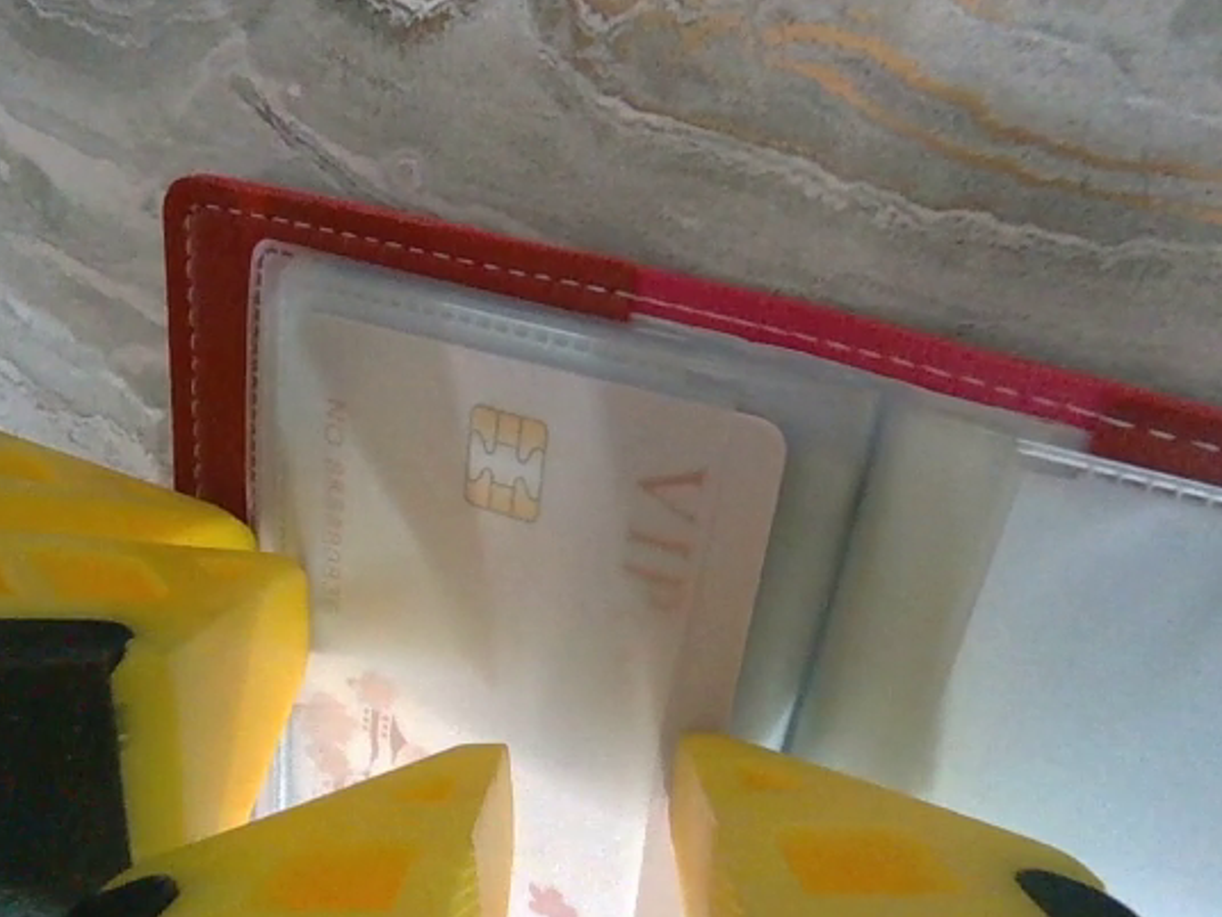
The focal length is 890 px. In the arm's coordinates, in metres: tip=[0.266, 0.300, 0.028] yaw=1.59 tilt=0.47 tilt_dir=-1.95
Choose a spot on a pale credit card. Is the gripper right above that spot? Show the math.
Pale credit card: pixel (541, 557)
Going straight down, the gripper lands at: (615, 755)
Gap right in the picture ≈ -0.008 m
Gap up in the picture ≈ 0.022 m
Picture right, in the arm's axes = (cos(yaw), sin(yaw)) = (cos(1.59), sin(1.59)) = (-0.019, 1.000)
Picture up, in the arm's axes = (-sin(yaw), cos(yaw)) = (-1.000, -0.019)
Move = gap right × picture right + gap up × picture up = -0.008 × (-0.019, 1.000) + 0.022 × (-1.000, -0.019) = (-0.022, -0.008) m
Goal = tip + move = (0.266, 0.300) + (-0.022, -0.008) = (0.244, 0.292) m
Distance to move = √((-0.022)² + (-0.008)²) = 0.023 m
Lined up (within 0.02 m)? 0.023 ≥ 0.02, so no
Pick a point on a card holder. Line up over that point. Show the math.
Card holder: pixel (208, 331)
Going straight down, the gripper lands at: (615, 755)
Gap right in the picture ≈ -0.053 m
Gap up in the picture ≈ 0.045 m
Picture right, in the arm's axes = (cos(yaw), sin(yaw)) = (cos(1.59), sin(1.59)) = (-0.019, 1.000)
Picture up, in the arm's axes = (-sin(yaw), cos(yaw)) = (-1.000, -0.019)
Move = gap right × picture right + gap up × picture up = -0.053 × (-0.019, 1.000) + 0.045 × (-1.000, -0.019) = (-0.044, -0.054) m
Goal = tip + move = (0.266, 0.300) + (-0.044, -0.054) = (0.222, 0.246) m
Distance to move = √((-0.044)² + (-0.054)²) = 0.070 m
Lined up already (within 0.02 m)? 0.070 ≥ 0.02, so no
